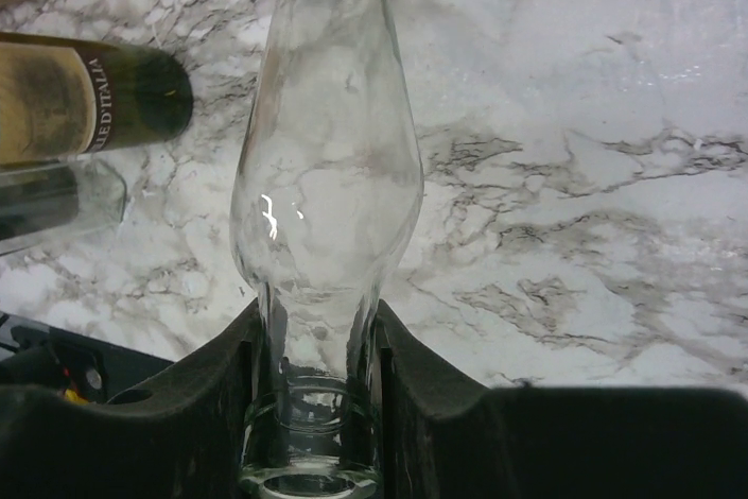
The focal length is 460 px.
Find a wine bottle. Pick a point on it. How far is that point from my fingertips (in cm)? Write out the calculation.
Where the fingertips would meet: pixel (324, 305), depth ≈ 14.9 cm
Wine bottle: pixel (5, 98), depth ≈ 24.4 cm
Forward = object depth - fingertip depth = 24.4 - 14.9 = 9.5 cm
Right of the fingertips ≈ -17.4 cm
Down from the fingertips ≈ -9.9 cm
Distance = sqrt(forward^2 + right^2 + down^2) = sqrt(9.5^2 + (-17.4)^2 + (-9.9)^2) = 22.2 cm
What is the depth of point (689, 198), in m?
0.221
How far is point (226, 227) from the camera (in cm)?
38.1
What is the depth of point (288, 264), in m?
0.118
